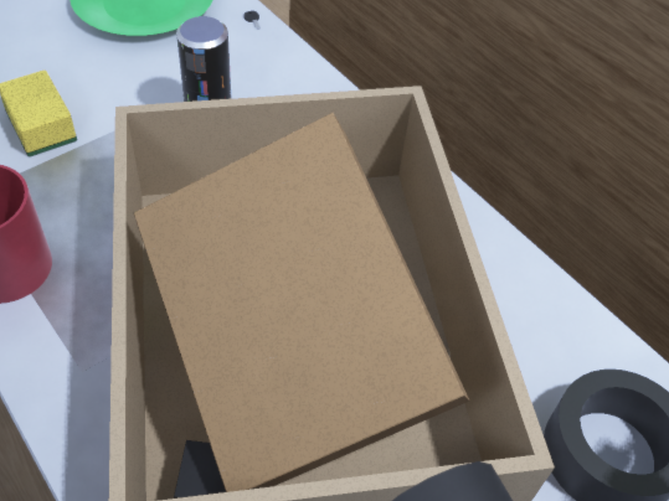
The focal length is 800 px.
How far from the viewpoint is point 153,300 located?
0.76 metres

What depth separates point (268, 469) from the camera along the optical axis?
0.56 m

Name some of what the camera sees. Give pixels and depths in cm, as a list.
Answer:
- can (204, 60): 80.8 cm
- box (294, 309): 59.0 cm

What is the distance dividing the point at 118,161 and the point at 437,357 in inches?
13.44

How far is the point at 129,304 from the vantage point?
2.096 feet

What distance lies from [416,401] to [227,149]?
0.37 meters

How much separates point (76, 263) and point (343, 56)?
2.525 feet

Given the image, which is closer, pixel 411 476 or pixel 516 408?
pixel 411 476

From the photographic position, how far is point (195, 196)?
2.083ft

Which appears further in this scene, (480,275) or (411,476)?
(480,275)

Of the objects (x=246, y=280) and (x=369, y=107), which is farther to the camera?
(x=369, y=107)

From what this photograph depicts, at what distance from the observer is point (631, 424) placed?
2.335 ft

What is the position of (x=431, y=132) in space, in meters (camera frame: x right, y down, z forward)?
(0.091, -0.112, 0.754)

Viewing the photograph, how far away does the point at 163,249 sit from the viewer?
629 millimetres

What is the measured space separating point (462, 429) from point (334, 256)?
0.697ft

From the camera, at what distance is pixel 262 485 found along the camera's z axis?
0.57 metres

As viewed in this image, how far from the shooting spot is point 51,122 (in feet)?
2.78

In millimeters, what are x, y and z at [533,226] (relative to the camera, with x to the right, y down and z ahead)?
(295, -36, 1199)
